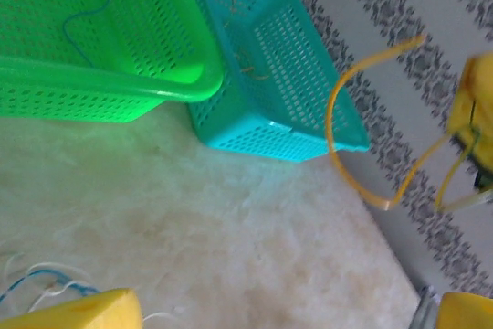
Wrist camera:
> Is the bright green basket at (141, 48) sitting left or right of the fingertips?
left
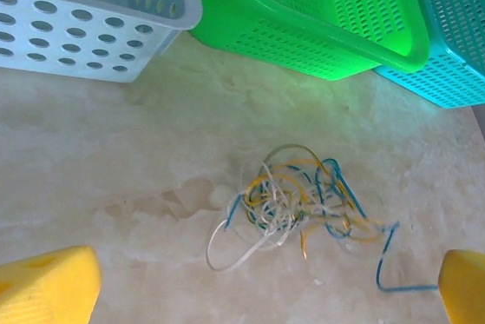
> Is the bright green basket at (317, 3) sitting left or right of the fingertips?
right
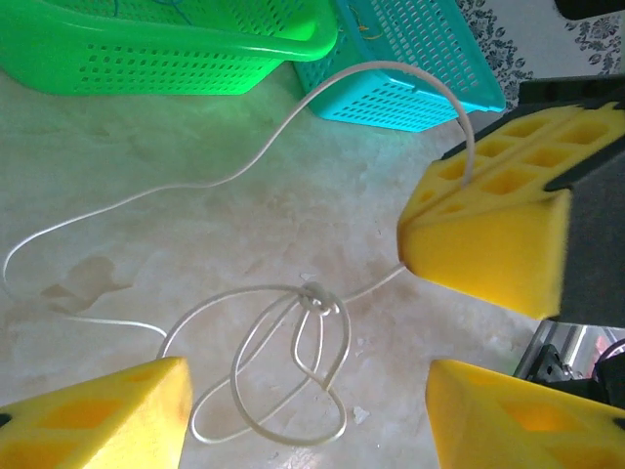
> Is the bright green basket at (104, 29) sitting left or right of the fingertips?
left
